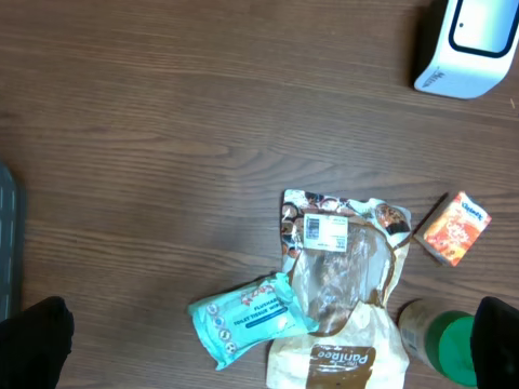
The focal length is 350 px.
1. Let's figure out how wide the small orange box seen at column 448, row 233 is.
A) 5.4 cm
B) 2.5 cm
A) 5.4 cm
